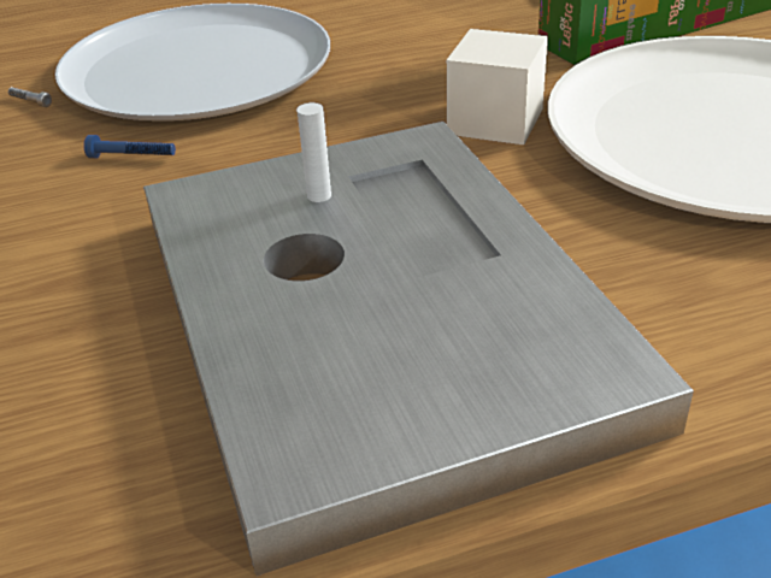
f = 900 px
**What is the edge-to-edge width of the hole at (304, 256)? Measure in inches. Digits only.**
1.2

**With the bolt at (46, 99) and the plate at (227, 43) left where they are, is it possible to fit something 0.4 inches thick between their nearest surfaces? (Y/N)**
N

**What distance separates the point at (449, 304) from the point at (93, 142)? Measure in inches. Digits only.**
8.7

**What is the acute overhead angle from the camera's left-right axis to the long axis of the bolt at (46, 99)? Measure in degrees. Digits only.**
29

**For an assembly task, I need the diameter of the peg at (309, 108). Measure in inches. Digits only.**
0.4

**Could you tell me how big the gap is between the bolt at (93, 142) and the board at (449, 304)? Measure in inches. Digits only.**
2.0

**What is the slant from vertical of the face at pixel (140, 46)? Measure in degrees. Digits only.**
90

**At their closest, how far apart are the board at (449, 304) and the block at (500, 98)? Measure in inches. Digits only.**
0.9

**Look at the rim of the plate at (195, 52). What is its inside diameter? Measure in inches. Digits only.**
5.9

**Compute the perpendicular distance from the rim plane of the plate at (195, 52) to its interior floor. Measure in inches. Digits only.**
0.3

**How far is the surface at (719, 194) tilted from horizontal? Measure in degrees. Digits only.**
0

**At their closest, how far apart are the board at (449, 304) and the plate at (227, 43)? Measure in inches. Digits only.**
2.9

